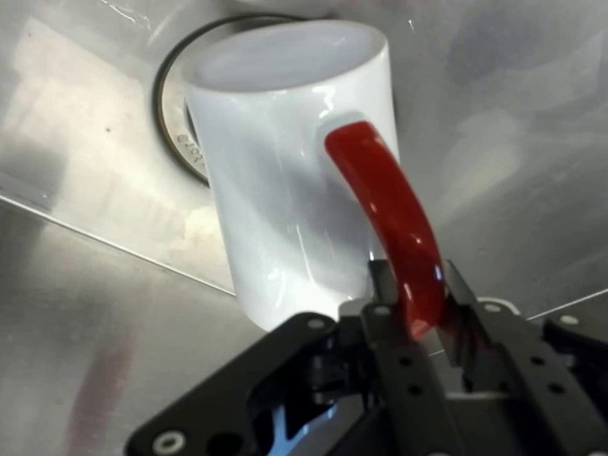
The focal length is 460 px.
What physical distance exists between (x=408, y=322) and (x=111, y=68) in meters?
0.164

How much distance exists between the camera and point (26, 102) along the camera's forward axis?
0.221m

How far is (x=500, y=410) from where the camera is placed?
9.0 cm

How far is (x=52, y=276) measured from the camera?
0.273m

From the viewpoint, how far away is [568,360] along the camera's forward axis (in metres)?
0.112

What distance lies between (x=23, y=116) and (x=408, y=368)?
8.61 inches

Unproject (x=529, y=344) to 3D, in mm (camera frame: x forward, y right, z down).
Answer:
(101, 50, 26)

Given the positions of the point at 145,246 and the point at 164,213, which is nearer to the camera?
the point at 164,213

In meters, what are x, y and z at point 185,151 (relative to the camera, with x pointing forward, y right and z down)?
(0.247, -0.061, -0.040)

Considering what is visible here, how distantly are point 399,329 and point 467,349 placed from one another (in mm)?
29

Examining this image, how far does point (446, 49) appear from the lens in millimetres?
192

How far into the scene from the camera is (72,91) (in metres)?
0.216

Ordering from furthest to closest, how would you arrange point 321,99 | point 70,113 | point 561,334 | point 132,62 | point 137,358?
point 137,358
point 70,113
point 132,62
point 321,99
point 561,334

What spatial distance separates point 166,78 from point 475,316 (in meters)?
0.165

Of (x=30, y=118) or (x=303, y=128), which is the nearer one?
(x=303, y=128)

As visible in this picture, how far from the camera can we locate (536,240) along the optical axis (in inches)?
11.83

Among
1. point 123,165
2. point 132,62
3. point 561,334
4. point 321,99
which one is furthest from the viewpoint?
point 123,165

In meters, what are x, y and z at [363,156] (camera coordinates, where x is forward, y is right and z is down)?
(0.141, 0.018, -0.022)

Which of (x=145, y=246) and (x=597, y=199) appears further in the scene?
(x=145, y=246)

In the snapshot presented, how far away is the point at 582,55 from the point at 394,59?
79 mm

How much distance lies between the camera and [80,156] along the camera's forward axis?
0.247 metres

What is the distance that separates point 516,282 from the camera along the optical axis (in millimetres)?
343

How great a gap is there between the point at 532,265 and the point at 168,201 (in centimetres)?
25.1
